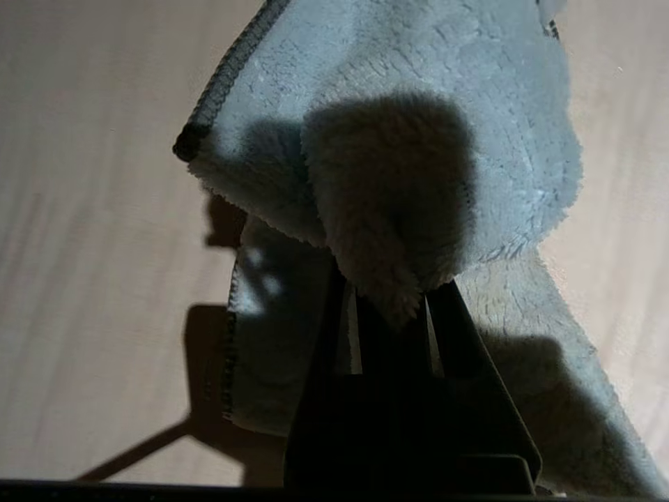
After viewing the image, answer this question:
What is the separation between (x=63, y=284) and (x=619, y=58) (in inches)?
8.58

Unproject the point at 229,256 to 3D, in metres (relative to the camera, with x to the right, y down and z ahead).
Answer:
(-0.038, 0.002, 0.168)

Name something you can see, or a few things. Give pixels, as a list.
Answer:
- cloth (428, 91)

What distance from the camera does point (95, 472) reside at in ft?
0.582

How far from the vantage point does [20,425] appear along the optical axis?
17.7cm

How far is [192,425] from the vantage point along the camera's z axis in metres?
0.174

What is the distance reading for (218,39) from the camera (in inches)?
6.41

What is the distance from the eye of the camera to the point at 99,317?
17.2 centimetres

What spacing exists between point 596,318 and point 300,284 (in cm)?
11.0

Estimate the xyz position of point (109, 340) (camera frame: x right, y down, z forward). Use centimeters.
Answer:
(-8.5, 3.4, 17.2)

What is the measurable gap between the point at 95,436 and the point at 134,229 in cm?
8.2

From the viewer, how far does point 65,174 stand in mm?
168

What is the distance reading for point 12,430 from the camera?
0.177 meters

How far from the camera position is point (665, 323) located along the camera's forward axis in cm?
16.3

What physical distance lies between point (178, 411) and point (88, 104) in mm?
118
